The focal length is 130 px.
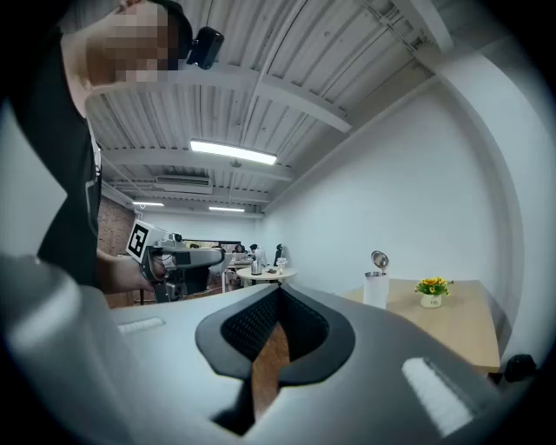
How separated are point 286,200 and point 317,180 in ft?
3.879

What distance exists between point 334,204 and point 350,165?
23.61 inches

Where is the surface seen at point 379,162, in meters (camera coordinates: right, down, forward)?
(1.119, -0.643, 1.188)

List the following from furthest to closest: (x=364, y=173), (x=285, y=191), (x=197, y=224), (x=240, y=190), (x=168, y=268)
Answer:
(x=197, y=224)
(x=240, y=190)
(x=285, y=191)
(x=364, y=173)
(x=168, y=268)

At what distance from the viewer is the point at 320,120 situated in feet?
5.191

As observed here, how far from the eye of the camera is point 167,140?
1.673 meters

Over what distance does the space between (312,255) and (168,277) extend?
2303 mm

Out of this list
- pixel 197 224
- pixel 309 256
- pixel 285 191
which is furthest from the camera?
pixel 197 224

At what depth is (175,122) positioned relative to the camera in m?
1.382

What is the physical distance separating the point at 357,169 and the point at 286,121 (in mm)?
1197

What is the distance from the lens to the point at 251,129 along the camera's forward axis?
1.773 metres

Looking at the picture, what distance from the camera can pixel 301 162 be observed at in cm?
247.5

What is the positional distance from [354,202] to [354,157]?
608mm

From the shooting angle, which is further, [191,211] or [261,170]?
[191,211]

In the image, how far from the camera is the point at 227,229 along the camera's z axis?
4.950 meters

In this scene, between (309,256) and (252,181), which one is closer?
(309,256)

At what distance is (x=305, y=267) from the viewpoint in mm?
2441

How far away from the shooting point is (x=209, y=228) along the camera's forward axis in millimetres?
4690

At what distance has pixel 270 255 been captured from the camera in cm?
414.7

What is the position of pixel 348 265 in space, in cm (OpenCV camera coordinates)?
(92.2, 59.7, 156.7)

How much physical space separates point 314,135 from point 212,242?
15.530ft

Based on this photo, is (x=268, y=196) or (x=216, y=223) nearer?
(x=268, y=196)

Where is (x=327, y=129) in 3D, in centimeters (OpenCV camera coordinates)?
(76.4, -141.5, 174.5)
